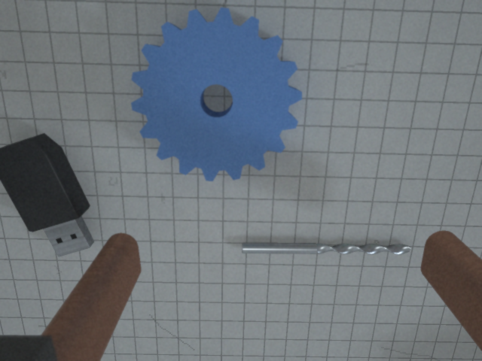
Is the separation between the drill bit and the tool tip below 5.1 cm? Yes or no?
yes
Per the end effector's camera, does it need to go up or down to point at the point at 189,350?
down
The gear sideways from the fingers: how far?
left by 1.5 cm
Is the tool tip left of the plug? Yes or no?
no
